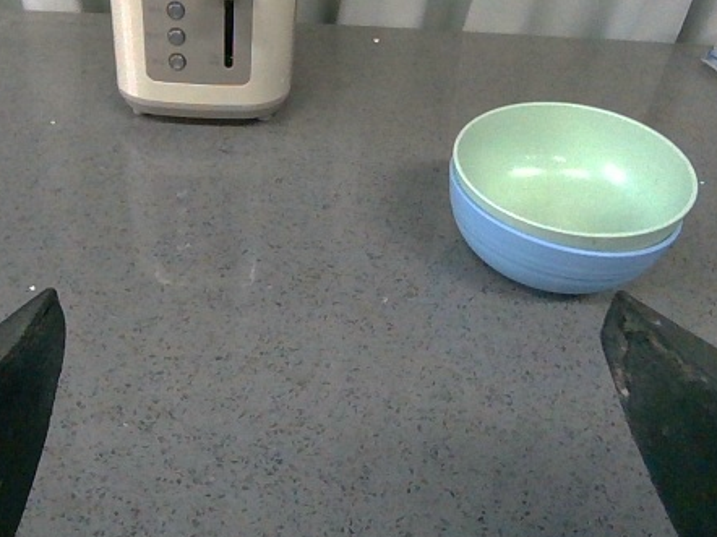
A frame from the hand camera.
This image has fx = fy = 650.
<question>How far ahead of your fingertips is the green bowl at [576, 176], counting only the way the gripper faces? Report lengths in cm. Format: JSON</question>
<answer>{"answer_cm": 30.1}</answer>
<question>my fingertips and the blue bowl at [532, 262], less than 70 centimeters apart? Format: JSON</question>
<answer>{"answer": true}</answer>
<question>What lateral offset do the fingertips have to make up to be aligned with the green bowl at [576, 176]? Report lengths in cm. Format: JSON Count right as positive.</question>
<answer>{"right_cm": 20.1}</answer>
